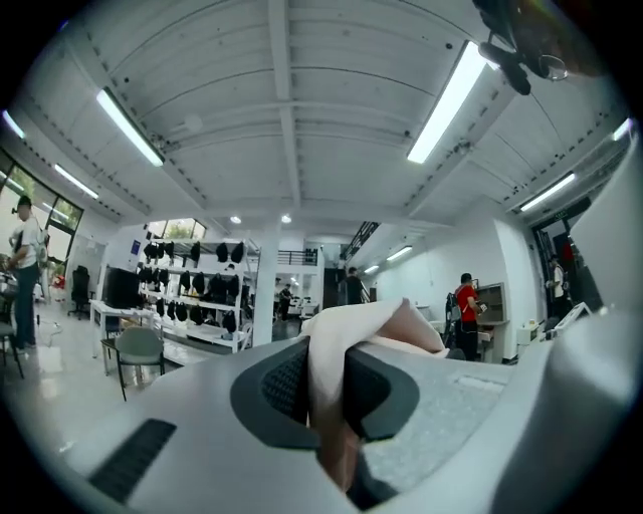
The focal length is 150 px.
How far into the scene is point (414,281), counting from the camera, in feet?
13.2 ft
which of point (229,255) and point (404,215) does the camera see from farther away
point (404,215)
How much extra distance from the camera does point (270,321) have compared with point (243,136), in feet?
2.3 ft
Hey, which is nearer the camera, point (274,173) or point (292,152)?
point (292,152)
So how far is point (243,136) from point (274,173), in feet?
2.3 ft
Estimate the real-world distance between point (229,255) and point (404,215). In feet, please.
10.0 ft
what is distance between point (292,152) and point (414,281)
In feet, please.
14.4 ft
